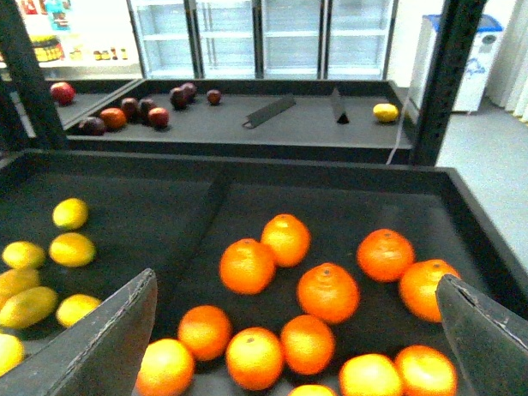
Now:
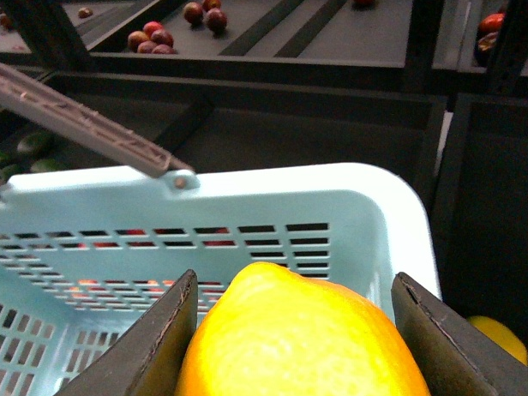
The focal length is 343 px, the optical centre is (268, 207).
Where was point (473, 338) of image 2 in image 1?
on the gripper
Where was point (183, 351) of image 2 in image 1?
on the gripper
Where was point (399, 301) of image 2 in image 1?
on the gripper
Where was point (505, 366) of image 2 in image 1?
on the gripper
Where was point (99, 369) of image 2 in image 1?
on the gripper
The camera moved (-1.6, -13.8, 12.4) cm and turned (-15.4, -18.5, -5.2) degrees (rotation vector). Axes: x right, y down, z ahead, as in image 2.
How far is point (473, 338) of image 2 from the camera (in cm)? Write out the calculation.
In image 1: it moves with the camera, so can't triangulate
Estimated depth ≈ 7.1 cm
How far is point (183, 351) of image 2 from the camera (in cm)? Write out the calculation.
In image 1: it moves with the camera, so can't triangulate
Estimated depth ≈ 8.3 cm
